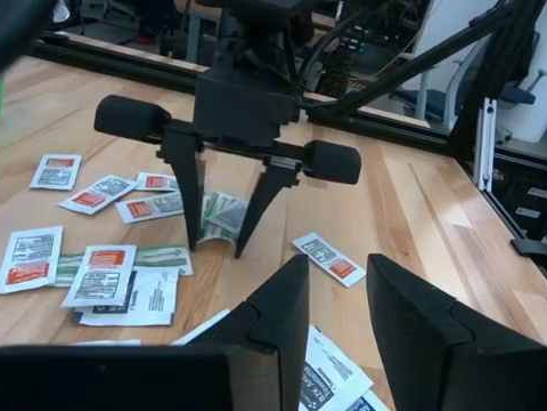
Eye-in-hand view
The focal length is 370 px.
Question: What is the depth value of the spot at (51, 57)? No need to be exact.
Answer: 0.60 metres

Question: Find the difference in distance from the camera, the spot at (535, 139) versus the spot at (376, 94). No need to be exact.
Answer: 2.89 metres

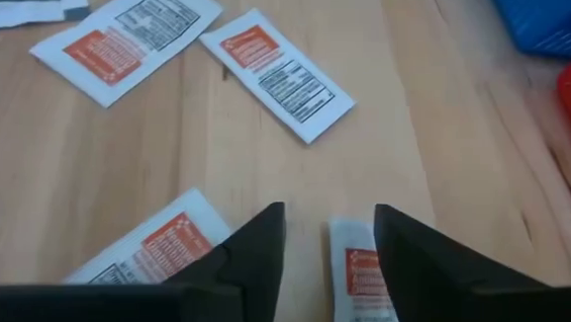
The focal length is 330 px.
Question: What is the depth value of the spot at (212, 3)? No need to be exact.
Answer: 0.14 metres

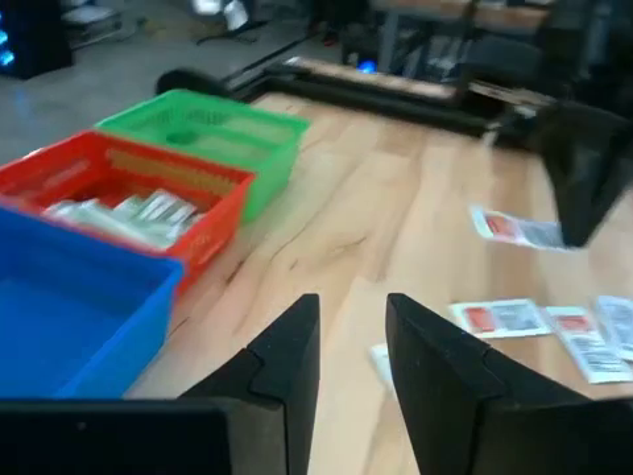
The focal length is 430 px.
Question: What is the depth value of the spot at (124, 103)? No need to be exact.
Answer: 2.77 metres

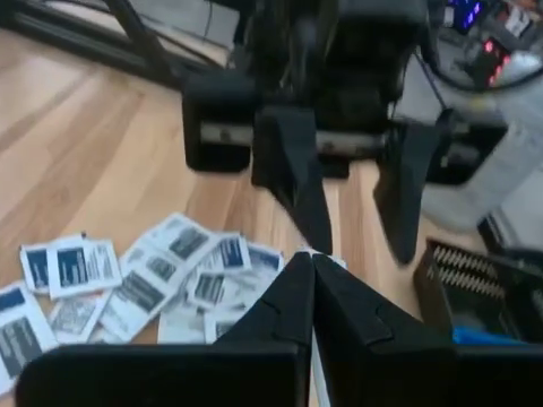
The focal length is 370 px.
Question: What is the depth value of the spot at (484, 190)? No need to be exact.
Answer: 0.46 metres

